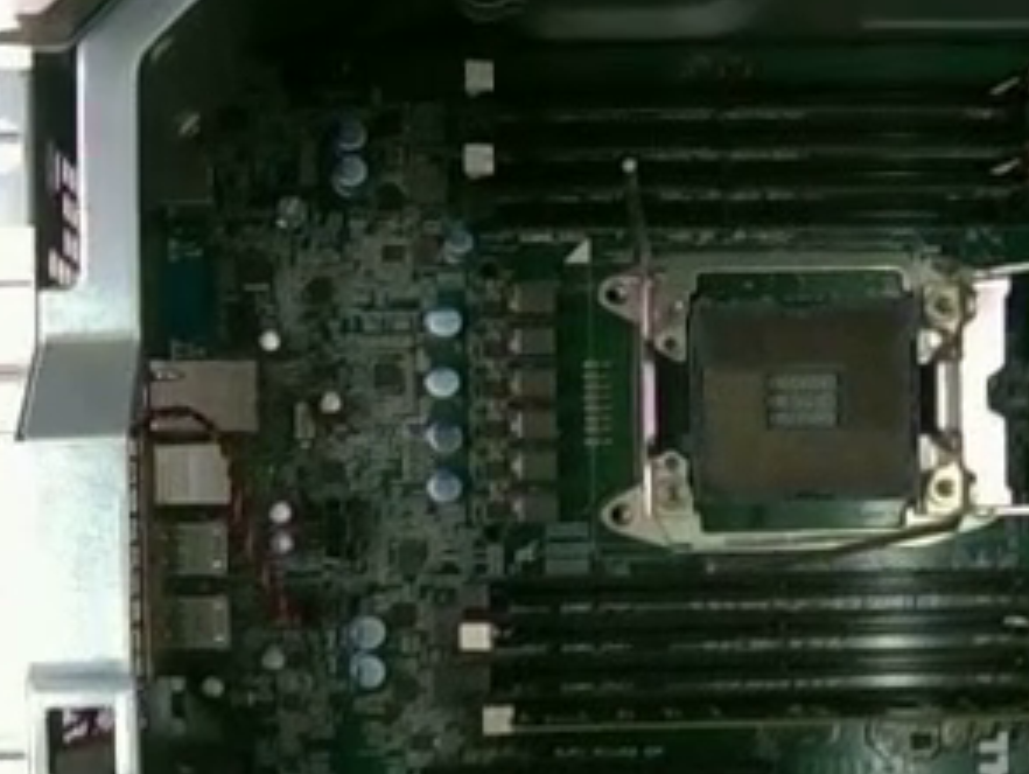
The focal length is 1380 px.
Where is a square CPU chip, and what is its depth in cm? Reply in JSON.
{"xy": [806, 390], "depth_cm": 35.1}
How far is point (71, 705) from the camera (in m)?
0.202
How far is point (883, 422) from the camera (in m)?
0.351
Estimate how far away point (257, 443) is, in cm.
35.0
